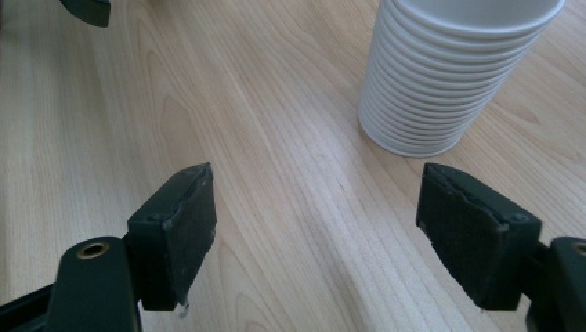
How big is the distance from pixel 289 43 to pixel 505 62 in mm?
168

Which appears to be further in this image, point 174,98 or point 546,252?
point 174,98

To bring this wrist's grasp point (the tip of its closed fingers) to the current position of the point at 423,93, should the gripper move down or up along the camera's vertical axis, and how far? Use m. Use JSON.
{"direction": "up", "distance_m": 0.042}

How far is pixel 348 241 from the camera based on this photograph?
0.173m

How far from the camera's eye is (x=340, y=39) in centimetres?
25.4

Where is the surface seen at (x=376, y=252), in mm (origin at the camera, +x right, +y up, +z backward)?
(47, -49, -169)

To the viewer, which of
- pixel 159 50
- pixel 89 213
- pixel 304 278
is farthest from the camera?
pixel 159 50

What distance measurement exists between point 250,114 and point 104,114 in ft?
0.378

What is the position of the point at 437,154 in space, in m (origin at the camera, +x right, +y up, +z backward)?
(0.094, 0.007, -0.195)

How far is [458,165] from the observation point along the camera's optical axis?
192 mm

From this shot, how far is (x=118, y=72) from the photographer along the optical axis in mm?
252

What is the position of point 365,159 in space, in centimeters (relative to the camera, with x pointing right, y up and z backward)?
(4.8, 0.4, -19.7)

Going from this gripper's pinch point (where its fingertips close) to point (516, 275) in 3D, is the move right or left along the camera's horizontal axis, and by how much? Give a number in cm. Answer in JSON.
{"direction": "right", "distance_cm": 4.3}

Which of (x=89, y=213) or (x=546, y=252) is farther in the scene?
(x=89, y=213)

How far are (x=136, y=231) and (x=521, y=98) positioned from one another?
256 millimetres

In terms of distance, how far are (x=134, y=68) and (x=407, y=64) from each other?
0.221 metres

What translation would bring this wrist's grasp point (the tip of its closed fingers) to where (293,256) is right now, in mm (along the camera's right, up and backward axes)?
(-8, -45, -58)

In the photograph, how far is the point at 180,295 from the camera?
6.6cm

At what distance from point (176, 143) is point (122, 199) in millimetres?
51

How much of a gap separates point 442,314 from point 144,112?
0.235m

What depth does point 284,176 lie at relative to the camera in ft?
0.640

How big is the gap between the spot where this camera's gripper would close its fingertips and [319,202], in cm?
7.5

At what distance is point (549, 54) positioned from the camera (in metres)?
0.232

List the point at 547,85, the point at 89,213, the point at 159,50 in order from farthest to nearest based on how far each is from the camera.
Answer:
the point at 159,50, the point at 547,85, the point at 89,213

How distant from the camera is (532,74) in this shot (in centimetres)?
22.3

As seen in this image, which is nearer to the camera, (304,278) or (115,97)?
(304,278)

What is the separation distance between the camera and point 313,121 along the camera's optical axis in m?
0.215
